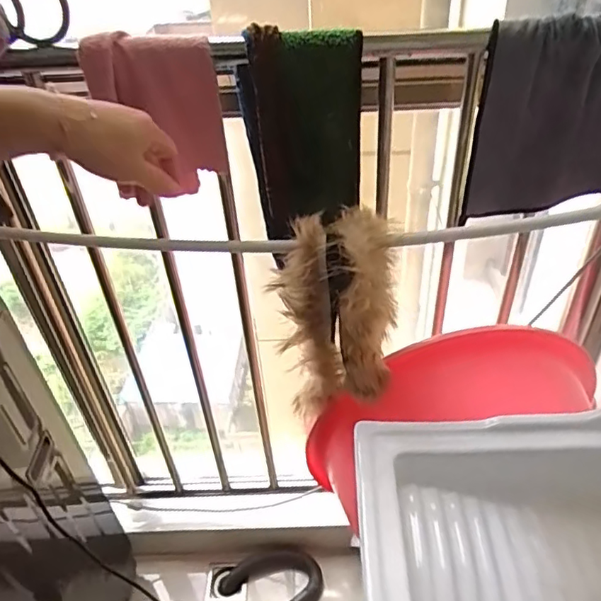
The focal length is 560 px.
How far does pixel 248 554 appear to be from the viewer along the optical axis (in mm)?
1436

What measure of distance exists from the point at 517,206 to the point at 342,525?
89.4cm

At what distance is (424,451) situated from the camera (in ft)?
2.398

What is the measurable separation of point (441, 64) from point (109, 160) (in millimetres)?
498

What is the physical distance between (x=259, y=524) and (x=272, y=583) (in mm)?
267

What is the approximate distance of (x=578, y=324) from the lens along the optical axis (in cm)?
102.4

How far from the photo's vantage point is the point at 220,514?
54.43 inches

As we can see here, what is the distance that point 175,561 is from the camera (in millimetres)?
1432

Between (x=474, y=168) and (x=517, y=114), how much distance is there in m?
0.094

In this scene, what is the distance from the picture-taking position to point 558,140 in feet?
2.541

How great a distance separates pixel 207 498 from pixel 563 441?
93.3 centimetres

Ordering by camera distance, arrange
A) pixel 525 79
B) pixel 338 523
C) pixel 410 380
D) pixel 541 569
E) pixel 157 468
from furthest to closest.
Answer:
1. pixel 157 468
2. pixel 338 523
3. pixel 410 380
4. pixel 525 79
5. pixel 541 569

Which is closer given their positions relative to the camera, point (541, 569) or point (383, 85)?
point (541, 569)

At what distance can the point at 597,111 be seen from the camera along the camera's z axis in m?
0.747

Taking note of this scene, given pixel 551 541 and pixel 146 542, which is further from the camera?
pixel 146 542

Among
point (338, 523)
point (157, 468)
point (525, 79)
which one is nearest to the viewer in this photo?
point (525, 79)

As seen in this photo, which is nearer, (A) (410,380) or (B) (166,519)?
(A) (410,380)

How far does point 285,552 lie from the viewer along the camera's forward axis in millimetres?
1416

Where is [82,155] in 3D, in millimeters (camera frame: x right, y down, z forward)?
(-169, -112, 450)

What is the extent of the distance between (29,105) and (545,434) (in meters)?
0.687

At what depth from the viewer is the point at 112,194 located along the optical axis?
200.4 centimetres

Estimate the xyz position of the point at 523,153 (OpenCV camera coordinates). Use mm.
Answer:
(314, -207, 788)

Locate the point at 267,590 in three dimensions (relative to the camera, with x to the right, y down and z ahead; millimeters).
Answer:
(-89, 800, 1510)
